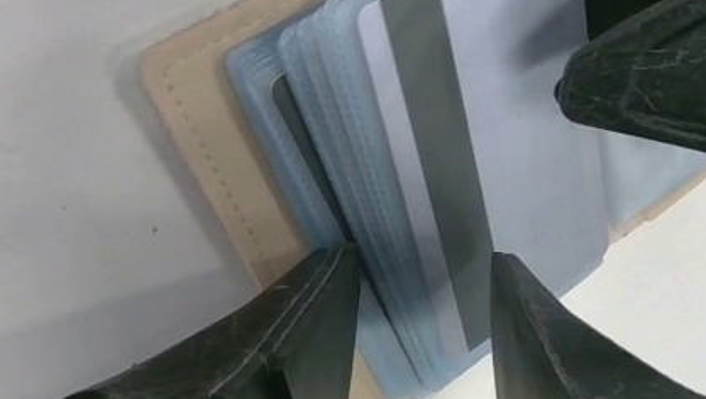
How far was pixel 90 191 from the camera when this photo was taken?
0.132 meters

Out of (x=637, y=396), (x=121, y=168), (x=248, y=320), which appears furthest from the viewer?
(x=121, y=168)

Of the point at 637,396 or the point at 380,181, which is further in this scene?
the point at 380,181

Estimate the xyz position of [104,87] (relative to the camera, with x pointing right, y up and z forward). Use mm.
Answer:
(-41, 19, 127)

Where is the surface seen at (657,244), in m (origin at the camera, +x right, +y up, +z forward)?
(0.093, -0.014, 0.216)

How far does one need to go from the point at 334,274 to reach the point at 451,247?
0.033 metres

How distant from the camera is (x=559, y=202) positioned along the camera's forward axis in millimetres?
167

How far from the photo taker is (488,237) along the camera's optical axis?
0.523ft

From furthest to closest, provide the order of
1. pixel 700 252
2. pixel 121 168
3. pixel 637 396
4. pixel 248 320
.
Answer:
pixel 700 252
pixel 121 168
pixel 248 320
pixel 637 396

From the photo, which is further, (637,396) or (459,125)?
(459,125)

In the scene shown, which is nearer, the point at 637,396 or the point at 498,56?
the point at 637,396

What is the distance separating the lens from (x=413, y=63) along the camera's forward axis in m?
0.137

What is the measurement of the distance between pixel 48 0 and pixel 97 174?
0.097 feet

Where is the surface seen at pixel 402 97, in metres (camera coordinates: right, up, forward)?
(0.010, 0.019, 0.138)

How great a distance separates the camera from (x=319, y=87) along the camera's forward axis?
0.445ft

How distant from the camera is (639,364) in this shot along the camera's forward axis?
0.084 m

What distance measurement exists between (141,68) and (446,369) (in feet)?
0.308

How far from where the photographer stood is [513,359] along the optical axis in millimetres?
104

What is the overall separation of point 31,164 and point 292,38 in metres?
0.048

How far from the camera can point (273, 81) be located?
13.7cm

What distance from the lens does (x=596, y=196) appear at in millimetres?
174

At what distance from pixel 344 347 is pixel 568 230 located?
6.3 cm

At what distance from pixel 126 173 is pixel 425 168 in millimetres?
55
